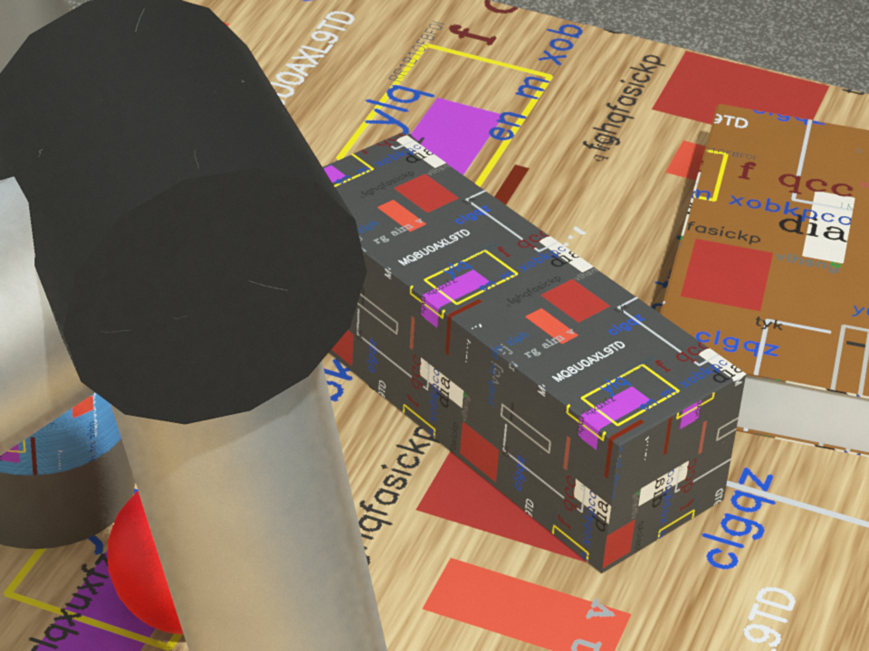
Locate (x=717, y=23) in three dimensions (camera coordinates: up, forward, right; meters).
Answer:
(0.378, 2.921, 0.354)

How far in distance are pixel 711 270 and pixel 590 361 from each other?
0.440 feet

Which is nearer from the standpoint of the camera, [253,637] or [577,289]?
[253,637]

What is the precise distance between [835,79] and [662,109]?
168.6 centimetres

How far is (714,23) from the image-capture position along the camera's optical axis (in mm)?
2920

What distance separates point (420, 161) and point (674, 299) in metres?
0.13

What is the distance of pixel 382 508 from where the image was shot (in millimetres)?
958

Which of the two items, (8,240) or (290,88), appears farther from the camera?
(290,88)

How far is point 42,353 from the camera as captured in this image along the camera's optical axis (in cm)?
53.6

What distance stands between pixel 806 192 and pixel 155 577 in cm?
39.4

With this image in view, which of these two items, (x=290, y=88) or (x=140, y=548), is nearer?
(x=140, y=548)

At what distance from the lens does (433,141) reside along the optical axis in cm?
116.8

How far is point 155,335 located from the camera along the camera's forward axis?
20.59 inches

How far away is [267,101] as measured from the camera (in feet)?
1.77

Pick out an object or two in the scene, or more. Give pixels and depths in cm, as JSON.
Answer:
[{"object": "box", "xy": [531, 359], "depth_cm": 92.8}]

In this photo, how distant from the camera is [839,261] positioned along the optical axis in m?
1.05

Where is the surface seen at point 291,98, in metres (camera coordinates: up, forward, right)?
(0.116, 1.191, -0.073)

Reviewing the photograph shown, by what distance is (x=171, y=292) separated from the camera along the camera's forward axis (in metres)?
0.52
